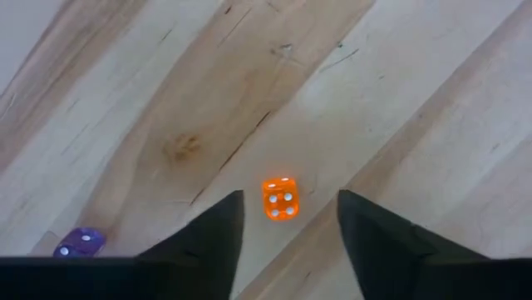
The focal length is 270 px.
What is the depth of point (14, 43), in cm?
10.3
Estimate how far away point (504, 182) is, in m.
0.129
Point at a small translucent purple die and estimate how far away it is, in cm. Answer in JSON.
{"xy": [80, 244], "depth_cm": 12.1}
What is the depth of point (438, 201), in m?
0.129
